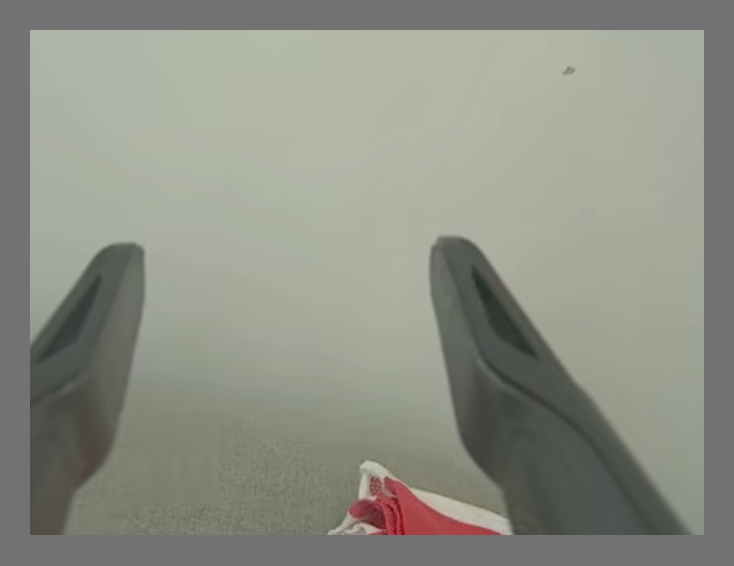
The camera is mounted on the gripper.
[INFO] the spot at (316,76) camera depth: 40.8 cm
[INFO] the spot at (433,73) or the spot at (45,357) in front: The spot at (45,357)
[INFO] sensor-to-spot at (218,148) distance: 42.6 cm
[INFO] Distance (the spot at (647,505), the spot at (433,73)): 36.6 cm
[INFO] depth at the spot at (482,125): 42.5 cm
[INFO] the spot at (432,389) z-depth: 51.4 cm
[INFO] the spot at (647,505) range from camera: 7.3 cm
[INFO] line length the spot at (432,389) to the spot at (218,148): 22.5 cm
